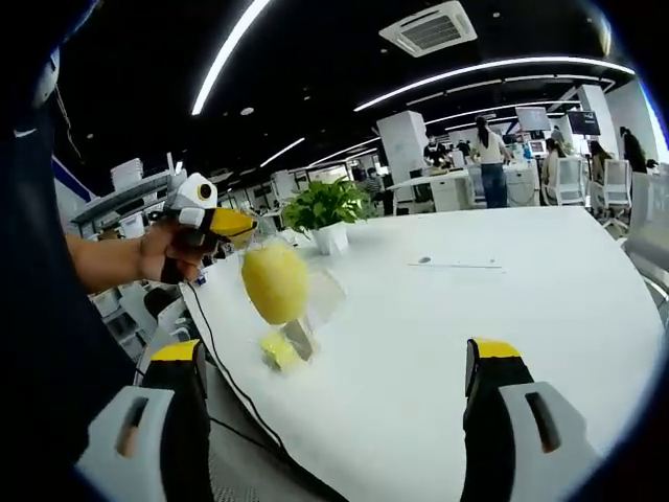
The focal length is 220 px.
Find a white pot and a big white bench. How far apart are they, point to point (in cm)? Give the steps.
White pot: at (331, 240), depth ≈ 94.4 cm
Big white bench: at (502, 303), depth ≈ 33.6 cm
Gap in the image plane ≈ 37.7 cm
Depth gap = 94.4 - 33.6 = 60.8 cm
Total distance = √(gap in the image plane² + depth gap²) = √(37.7² + 60.8²) = 71.5 cm
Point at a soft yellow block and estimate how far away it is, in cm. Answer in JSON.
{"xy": [276, 282], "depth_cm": 18.4}
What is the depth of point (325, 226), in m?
0.93
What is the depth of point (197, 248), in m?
0.26
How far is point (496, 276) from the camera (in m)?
0.42
